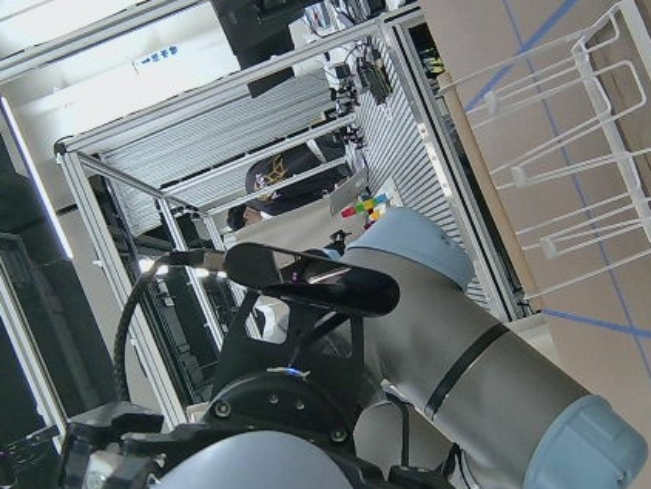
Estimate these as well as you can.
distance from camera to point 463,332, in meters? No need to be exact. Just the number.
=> 0.46
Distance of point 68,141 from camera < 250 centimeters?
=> Yes
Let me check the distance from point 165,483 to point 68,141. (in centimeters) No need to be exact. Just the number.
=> 198
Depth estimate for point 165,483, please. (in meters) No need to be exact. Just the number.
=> 0.15
